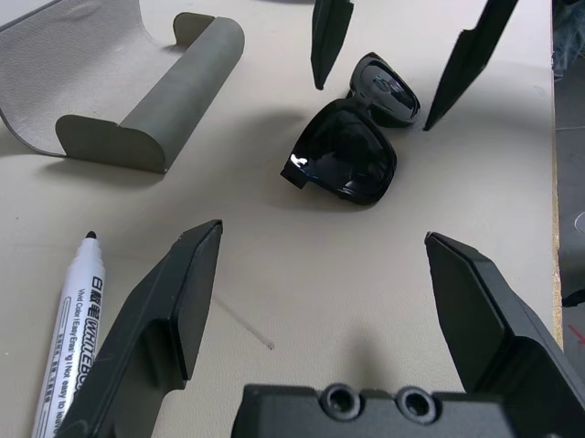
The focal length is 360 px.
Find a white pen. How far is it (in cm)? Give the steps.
Pixel: (74, 344)
Opposite edges: (53, 332), (96, 342)
Span in the image = sqrt((96 - 53)^2 + (342 - 332)^2) = 44 px
Real span: about 1.4 cm
Depth = focal length * real span / span in the image = 360 * 1.4 / 44 = 11.5 cm
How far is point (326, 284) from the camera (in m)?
0.15
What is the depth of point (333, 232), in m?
0.17
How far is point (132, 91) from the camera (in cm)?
24.3
